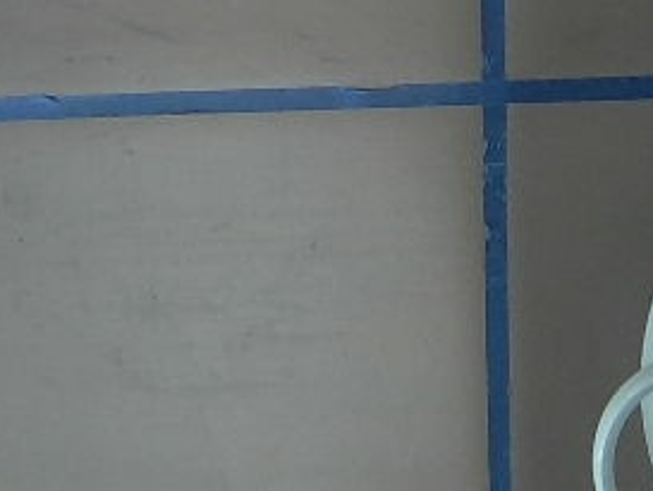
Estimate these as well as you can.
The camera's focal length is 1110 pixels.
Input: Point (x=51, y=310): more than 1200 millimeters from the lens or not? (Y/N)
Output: N
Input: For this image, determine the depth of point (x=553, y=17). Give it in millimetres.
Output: About 451 millimeters
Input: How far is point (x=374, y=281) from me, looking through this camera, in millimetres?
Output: About 485 millimeters
